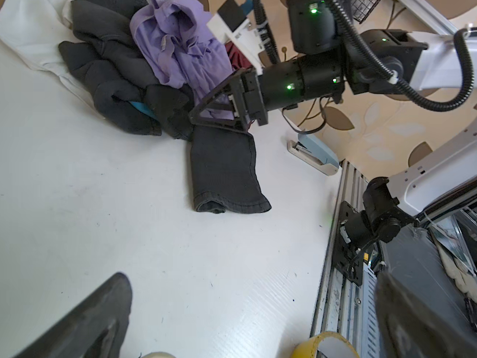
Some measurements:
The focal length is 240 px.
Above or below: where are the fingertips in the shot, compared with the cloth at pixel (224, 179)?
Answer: below
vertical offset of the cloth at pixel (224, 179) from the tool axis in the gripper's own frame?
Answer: down 159 mm
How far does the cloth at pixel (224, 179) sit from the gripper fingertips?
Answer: 349 mm
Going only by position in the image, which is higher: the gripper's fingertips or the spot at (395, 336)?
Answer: the gripper's fingertips
